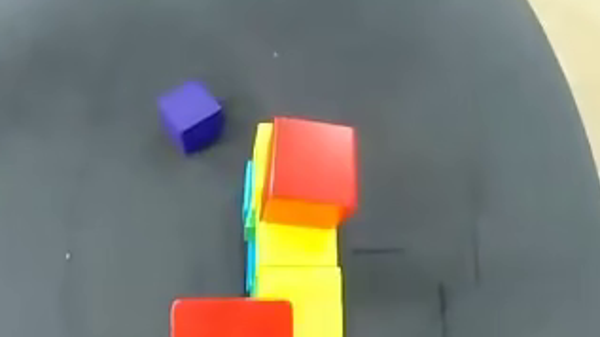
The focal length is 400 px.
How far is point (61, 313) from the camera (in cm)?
22.2
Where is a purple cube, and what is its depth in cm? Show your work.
Position in the image: (192, 114)
Edges: (180, 88), (208, 144)
Size in pixels = sqrt((208 - 180)^2 + (144 - 88)^2) = 63 px
Actual size ≈ 4.0 cm
Distance from the camera = focal length * actual size / size in pixels = 400 * 4.0 / 63 = 25.4 cm
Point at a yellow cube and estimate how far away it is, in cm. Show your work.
Position in the image: (284, 245)
Edges: (256, 244), (335, 244)
Size in pixels = 335 - 256 = 79 px
Actual size ≈ 3.1 cm
Distance from the camera = focal length * actual size / size in pixels = 400 * 3.1 / 79 = 15.7 cm
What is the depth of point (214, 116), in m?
0.24
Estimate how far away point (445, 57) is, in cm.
30.3
